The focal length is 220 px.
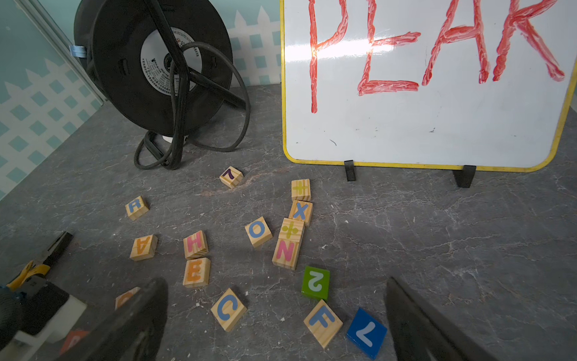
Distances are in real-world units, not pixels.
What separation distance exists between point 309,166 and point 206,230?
200 mm

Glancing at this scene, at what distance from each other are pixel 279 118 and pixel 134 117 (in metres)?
0.278

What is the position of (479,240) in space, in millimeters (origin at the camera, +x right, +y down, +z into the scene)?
(231, 67, 288)

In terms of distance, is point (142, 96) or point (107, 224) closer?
point (142, 96)

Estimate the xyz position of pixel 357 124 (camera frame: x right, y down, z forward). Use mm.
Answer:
(105, -81, 344)

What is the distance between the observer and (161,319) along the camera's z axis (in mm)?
89

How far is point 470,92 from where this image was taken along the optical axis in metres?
0.305

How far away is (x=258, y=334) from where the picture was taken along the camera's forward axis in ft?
0.853

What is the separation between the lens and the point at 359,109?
1.107 feet

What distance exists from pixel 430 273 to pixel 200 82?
1.413 ft

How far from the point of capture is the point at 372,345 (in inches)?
9.08

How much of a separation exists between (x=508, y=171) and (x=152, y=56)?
553mm

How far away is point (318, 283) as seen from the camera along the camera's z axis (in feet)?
0.880

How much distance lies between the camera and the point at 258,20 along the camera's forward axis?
524 mm

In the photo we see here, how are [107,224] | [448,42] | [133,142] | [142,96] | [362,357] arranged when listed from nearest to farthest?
1. [362,357]
2. [448,42]
3. [142,96]
4. [107,224]
5. [133,142]

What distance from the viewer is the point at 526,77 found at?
0.948 feet

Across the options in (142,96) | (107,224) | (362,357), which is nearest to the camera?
(362,357)

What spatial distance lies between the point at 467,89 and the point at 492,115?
4.7cm

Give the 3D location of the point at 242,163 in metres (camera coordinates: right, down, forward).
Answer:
(-0.090, -0.033, 0.427)

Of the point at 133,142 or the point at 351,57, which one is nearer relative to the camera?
the point at 351,57

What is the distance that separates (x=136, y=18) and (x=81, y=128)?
0.499 meters

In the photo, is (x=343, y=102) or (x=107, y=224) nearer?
(x=343, y=102)

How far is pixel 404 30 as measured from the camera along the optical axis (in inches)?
11.68
